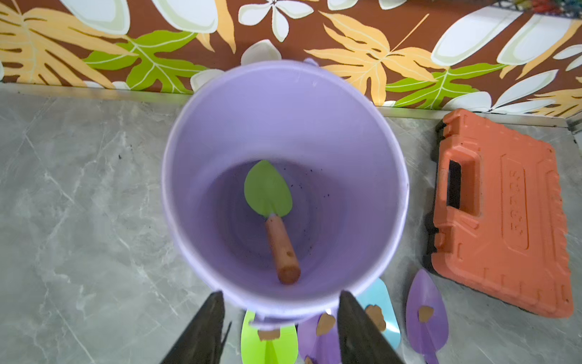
Prompt: What is the distance between the camera and the bucket located at (272, 107)?
a: 7.0 centimetres b: 26.1 centimetres c: 10.9 centimetres d: 16.8 centimetres
Response: b

Prompt: From the camera, how far is the orange-red plastic case located at (502, 215)?
a: 105.1 centimetres b: 22.1 centimetres c: 37.2 centimetres d: 62.5 centimetres
Response: c

Prompt: point (328, 9) further from lens than point (450, 345)
a: Yes b: No
Response: b

Prompt: please estimate depth for point (45, 330)
a: 12.9 centimetres b: 6.1 centimetres c: 27.6 centimetres d: 58.8 centimetres
Response: c

Prompt: Now determine: point (153, 56) or point (419, 178), which is farther from the camera?
a: point (419, 178) b: point (153, 56)
Response: a

Prompt: Given 40 centimetres, is point (316, 132) nearer the camera than that?
a: Yes b: No
Response: a

Prompt: Where along the depth axis is point (89, 321), counting from the camera?
a: 41.4 centimetres b: 19.8 centimetres c: 28.6 centimetres
Response: c

